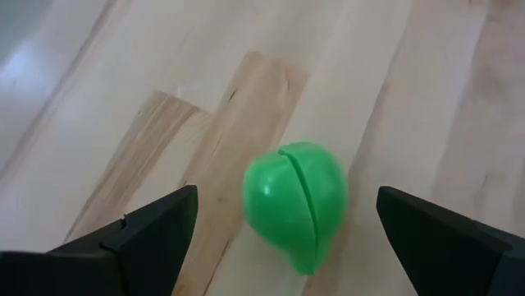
Prompt: Figure out the distance from the fingertips to the green toy vegetable. In mm, please. Format: JSON
Response: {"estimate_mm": 5}

